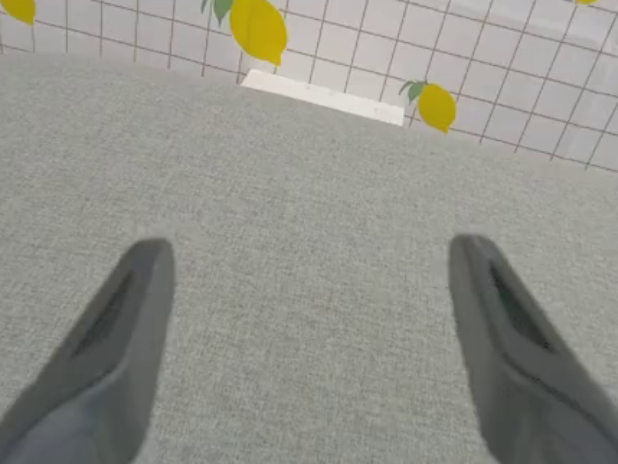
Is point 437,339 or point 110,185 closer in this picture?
point 437,339

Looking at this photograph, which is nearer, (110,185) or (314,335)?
(314,335)

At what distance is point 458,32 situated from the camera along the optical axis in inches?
32.28

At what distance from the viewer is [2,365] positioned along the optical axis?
22.7cm

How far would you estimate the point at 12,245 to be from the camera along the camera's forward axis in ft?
0.896

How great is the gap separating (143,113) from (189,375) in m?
0.181

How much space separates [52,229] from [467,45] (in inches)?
25.60

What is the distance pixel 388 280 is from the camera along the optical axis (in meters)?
0.295

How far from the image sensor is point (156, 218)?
0.300 m

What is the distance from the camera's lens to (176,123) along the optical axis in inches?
14.56

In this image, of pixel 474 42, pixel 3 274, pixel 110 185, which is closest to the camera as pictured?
pixel 3 274

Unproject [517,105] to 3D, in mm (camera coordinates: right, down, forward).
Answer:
(249, -152, 858)

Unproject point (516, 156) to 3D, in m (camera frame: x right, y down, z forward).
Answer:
(0.120, -0.045, 0.417)

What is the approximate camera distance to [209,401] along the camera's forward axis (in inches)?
9.06

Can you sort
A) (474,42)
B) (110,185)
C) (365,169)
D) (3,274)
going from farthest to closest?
(474,42) → (365,169) → (110,185) → (3,274)

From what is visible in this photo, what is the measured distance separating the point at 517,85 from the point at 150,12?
0.451m

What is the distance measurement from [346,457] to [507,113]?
71.5 cm

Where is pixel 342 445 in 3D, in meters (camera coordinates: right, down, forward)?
(0.010, 0.067, 0.226)

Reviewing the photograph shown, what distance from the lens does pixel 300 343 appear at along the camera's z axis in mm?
257

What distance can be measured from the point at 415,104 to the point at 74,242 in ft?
2.155

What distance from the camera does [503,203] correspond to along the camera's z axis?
14.32 inches

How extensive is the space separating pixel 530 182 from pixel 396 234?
109 mm

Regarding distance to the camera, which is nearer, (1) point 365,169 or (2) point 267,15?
(1) point 365,169
